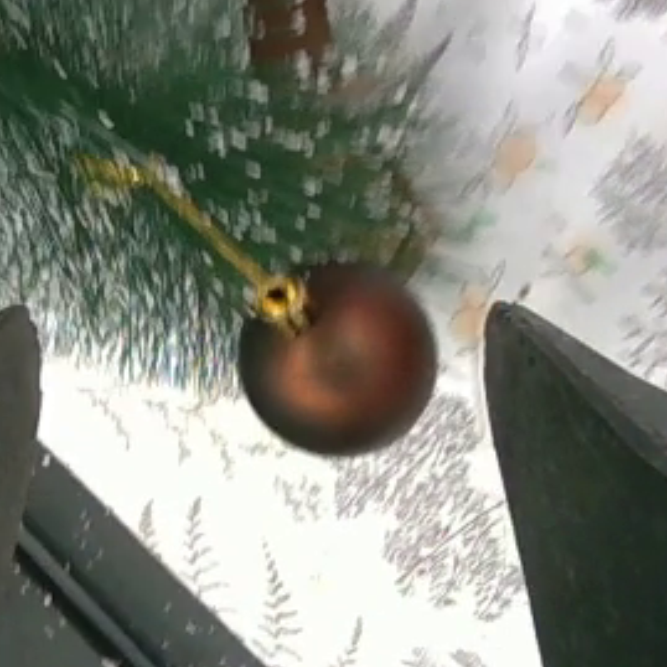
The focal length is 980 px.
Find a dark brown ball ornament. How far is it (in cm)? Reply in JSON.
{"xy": [343, 385], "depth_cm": 21.6}
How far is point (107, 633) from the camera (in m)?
0.367
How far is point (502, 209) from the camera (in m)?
0.337
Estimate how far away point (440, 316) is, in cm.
33.9
